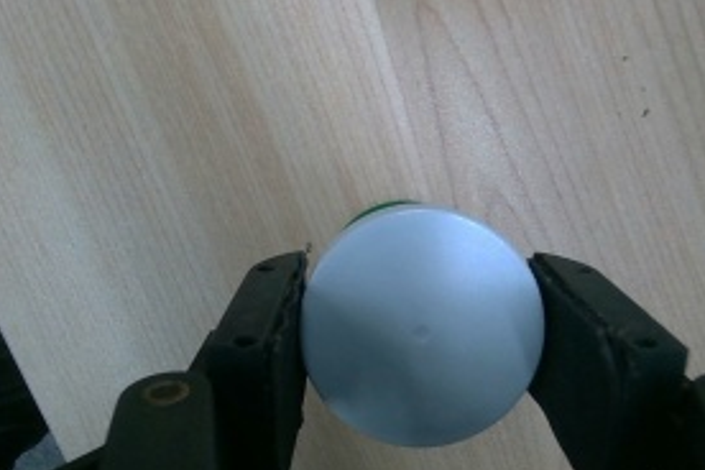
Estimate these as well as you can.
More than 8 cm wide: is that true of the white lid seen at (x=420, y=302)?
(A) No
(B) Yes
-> (A) No
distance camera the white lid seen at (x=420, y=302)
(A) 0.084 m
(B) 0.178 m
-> (A) 0.084 m
